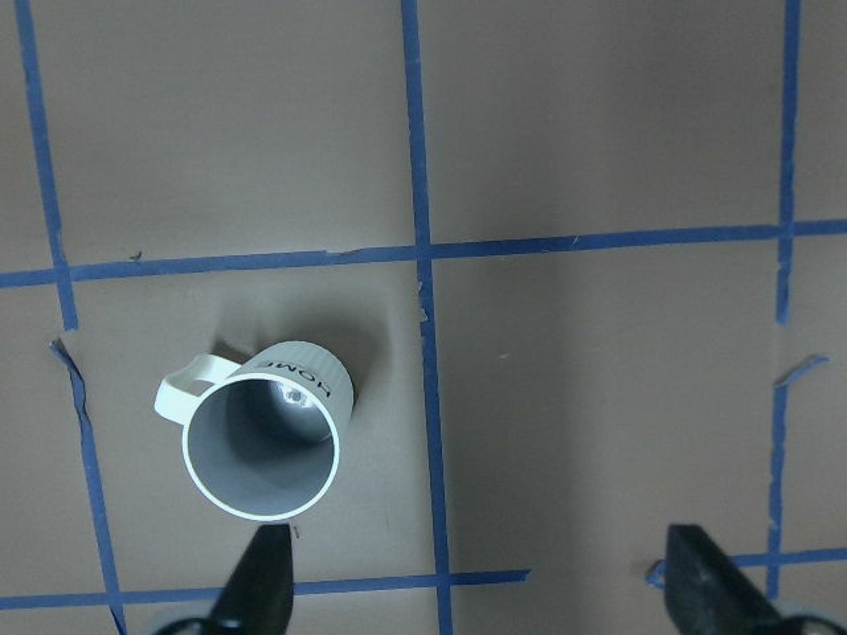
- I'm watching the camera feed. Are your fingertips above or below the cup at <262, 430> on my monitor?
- below
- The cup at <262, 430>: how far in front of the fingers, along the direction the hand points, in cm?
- 25.1 cm
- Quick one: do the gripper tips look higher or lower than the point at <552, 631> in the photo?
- higher
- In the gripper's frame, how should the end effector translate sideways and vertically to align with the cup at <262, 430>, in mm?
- 126 mm left, 46 mm down
